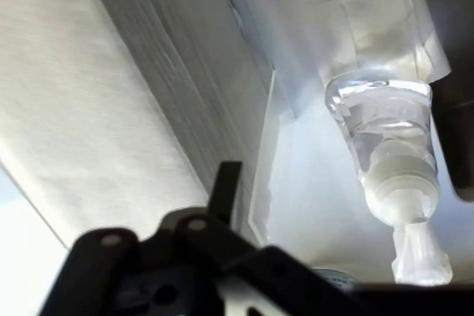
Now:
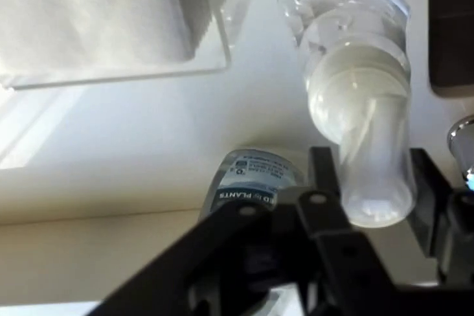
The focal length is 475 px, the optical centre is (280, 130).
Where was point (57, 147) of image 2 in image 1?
hidden
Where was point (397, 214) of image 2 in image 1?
moved
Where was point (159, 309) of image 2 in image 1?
on the gripper
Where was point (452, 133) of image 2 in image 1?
out of view
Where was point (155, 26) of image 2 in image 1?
hidden
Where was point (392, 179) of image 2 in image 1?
moved
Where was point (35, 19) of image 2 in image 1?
hidden
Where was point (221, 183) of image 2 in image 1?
hidden
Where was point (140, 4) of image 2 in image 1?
hidden
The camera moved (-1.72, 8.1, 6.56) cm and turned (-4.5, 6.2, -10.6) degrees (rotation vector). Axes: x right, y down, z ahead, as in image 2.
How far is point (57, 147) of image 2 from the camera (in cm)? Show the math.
In image 1: hidden, so can't triangulate
Estimated depth ≈ 43.2 cm
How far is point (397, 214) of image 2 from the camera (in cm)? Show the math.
In image 1: it moved, so can't triangulate
Estimated depth ≈ 15.7 cm
